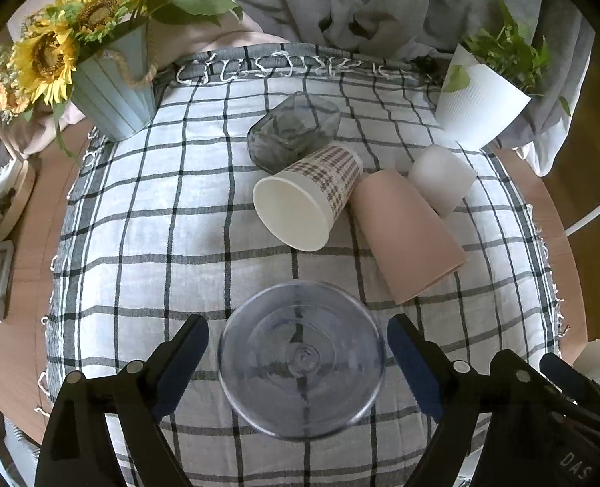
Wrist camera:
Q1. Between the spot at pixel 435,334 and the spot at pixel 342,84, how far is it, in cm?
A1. 40.1cm

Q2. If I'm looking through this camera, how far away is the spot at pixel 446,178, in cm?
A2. 21.8cm

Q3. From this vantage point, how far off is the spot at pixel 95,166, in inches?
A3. 10.3in

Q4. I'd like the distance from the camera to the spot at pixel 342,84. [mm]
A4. 357mm

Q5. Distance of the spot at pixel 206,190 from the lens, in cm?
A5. 25.2cm

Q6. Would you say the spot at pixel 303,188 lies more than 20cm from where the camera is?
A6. No

